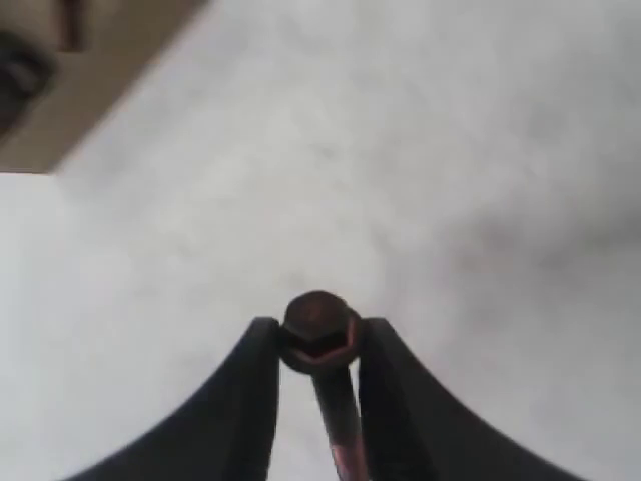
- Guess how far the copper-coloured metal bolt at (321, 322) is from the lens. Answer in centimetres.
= 11.2
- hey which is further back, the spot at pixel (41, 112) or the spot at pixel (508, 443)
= spot at pixel (41, 112)
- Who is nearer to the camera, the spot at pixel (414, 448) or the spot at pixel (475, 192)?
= spot at pixel (414, 448)
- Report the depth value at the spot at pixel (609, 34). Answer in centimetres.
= 14.7
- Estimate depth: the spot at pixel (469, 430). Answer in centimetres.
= 7.2
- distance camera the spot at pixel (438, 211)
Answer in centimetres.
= 17.9
